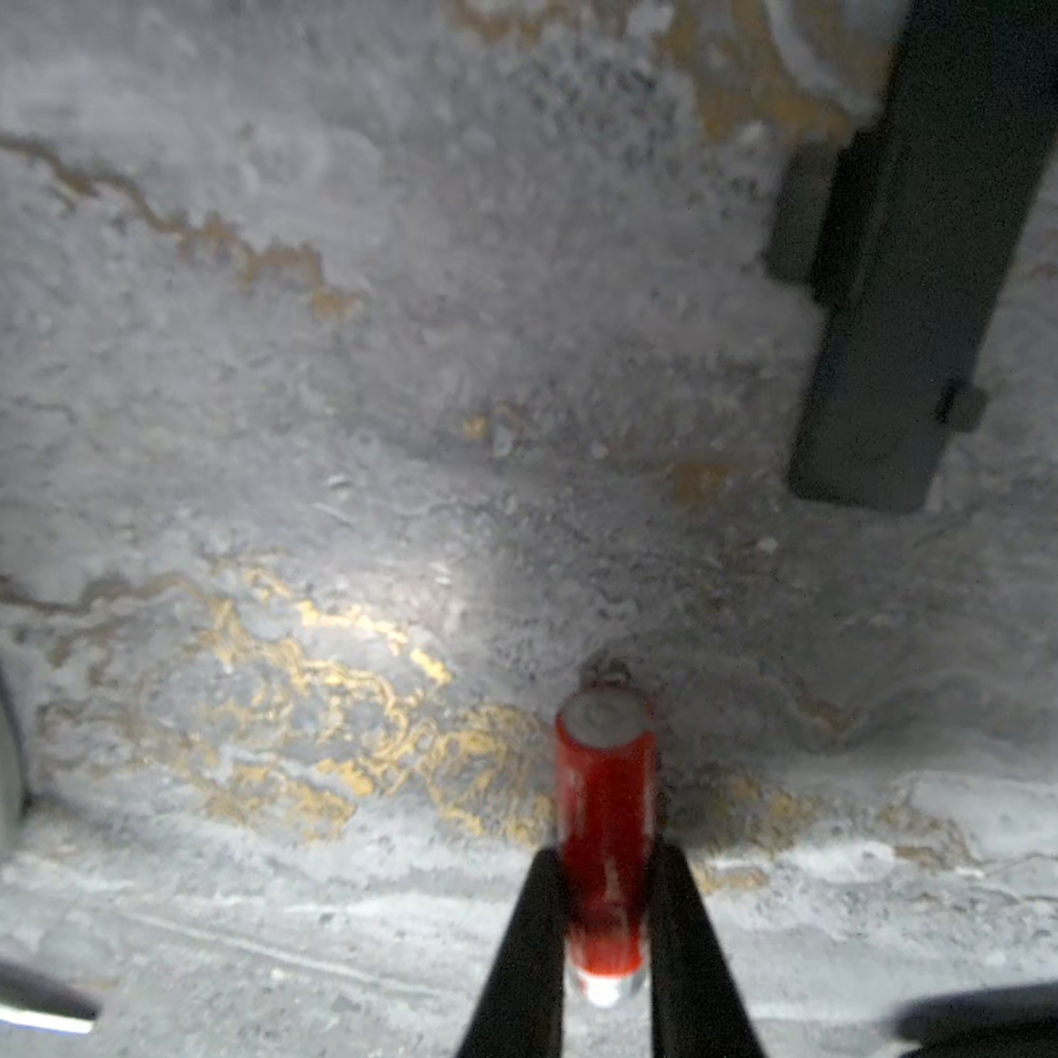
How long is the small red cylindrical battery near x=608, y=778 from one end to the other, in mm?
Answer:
close to 48 mm
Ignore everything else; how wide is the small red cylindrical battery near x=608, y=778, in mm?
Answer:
About 14 mm, judging by the image.
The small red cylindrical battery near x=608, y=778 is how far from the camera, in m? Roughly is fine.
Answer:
Approximately 0.08 m.
